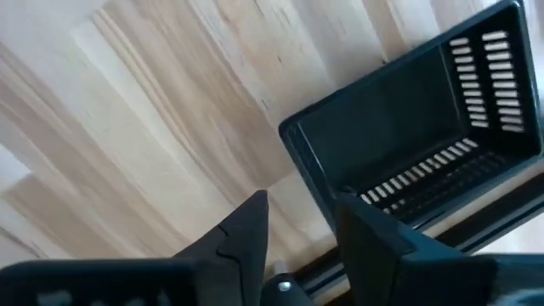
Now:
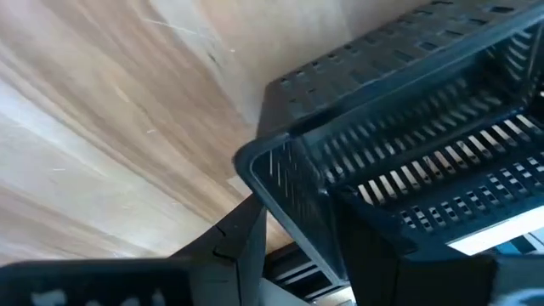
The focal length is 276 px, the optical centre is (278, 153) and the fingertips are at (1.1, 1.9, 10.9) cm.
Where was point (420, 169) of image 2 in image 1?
[403, 179]
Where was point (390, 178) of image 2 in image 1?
[382, 187]
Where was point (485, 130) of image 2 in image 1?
[444, 150]
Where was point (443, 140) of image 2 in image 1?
[416, 156]
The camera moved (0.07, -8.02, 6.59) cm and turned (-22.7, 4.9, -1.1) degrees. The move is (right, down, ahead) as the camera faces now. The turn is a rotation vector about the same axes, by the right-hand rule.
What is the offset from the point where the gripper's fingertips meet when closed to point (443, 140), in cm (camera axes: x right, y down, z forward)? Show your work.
Same point in image 1: (416, 156)
Lens distortion: small
With the camera's turn undone = (416, 156) rotated by (22.7, -4.9, 1.1) degrees = (397, 46)
Shift in y = 46 - 140 = -94 px
Pixels from centre = 46 - 153 = -107 px
Depth = (focal length * move down - pixels from centre * move ahead) / shift = (276 * (-8.02) - (-107) * 6.59) / (-94) = (-2213.52 - (-705.13)) / (-94) = -1508.39 / (-94) = 16.0 cm
Right of the camera = (x - centre x) * depth / focal length = (443 - 278) * 16.0 / 276 = 9.6 cm
Down from the camera = (y - centre y) * depth / focal length = (140 - 153) * 16.0 / 276 = -0.8 cm
Offset = (right, down, depth) - fingertips = (9.6, -0.8, 16.0) - (1.1, 1.9, 10.9) = (8.5, -2.7, 5.1) cm
Between the fingers? no
